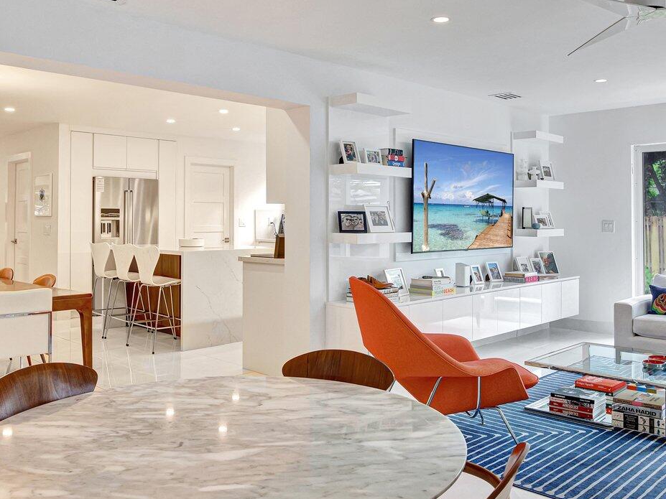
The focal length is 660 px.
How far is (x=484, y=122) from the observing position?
6.64 m

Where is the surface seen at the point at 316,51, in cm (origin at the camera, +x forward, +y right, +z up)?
(466, -11, 141)

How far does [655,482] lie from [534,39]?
281 centimetres

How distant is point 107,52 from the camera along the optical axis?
376 centimetres

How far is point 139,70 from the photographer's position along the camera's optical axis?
12.8 feet

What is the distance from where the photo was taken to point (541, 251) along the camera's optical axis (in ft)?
24.5

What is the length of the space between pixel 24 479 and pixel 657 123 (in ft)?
23.0

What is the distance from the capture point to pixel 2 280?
18.3ft

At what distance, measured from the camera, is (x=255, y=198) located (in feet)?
33.8

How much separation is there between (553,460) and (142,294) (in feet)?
17.4

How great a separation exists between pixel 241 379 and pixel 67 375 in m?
0.57

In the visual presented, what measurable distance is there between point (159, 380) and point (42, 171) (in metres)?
4.47

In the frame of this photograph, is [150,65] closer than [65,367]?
No

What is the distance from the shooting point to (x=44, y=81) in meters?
5.77

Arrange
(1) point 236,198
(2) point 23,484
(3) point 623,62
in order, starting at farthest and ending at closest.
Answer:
(1) point 236,198, (3) point 623,62, (2) point 23,484

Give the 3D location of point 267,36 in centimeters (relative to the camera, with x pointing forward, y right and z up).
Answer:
(429, -42, 139)

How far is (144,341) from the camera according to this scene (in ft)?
23.0

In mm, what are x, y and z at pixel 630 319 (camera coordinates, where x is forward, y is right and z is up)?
(5611, 2565, -597)

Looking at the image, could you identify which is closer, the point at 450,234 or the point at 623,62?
the point at 623,62

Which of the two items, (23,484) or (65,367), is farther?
(65,367)

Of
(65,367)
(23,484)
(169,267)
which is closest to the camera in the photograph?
(23,484)

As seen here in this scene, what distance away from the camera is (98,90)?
6051mm

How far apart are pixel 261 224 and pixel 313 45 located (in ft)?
19.5
